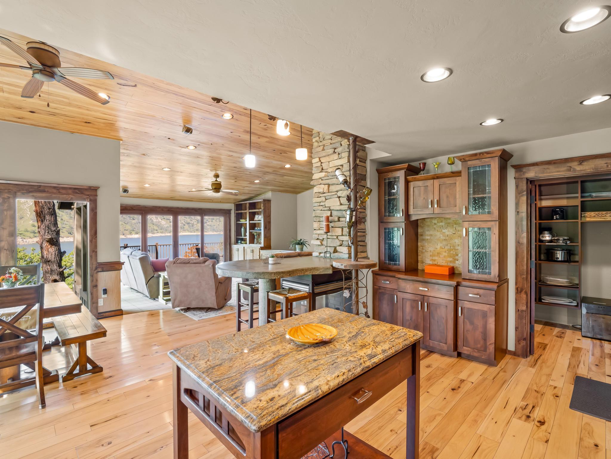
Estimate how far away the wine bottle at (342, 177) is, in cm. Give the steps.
Opposite edges: (335, 169), (349, 189)
Real size ≈ 27.2 cm
Apparent size = √((349 − 335)² + (189 − 169)²) = 24 px
Focal length ≈ 280 px
Distance = focal length × real size ÷ apparent size = 280 × 27.2 ÷ 24 = 317.3 cm
